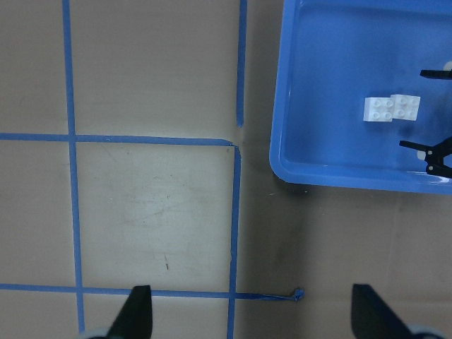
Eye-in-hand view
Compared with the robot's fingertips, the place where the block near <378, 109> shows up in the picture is higher.
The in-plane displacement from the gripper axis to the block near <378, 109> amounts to 19.1 centimeters right and 11.0 centimeters up.
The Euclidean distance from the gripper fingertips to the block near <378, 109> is 36.5 centimeters.
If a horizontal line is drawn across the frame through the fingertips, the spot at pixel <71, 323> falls below it.
